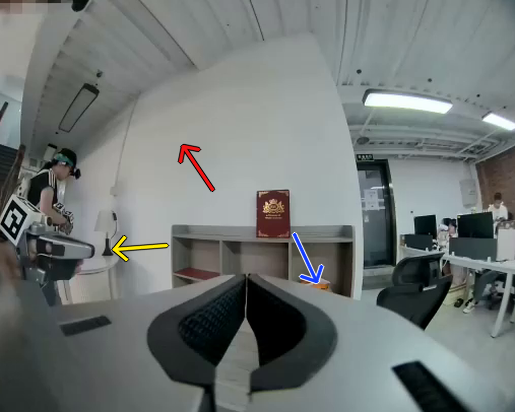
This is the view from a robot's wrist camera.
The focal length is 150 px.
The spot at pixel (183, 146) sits 986 millimetres from the camera.
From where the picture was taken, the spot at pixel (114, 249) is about 1094 millimetres away.
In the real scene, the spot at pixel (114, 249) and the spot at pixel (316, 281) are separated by 1689 millimetres, point to point.
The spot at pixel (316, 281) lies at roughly 603 millimetres from the camera.
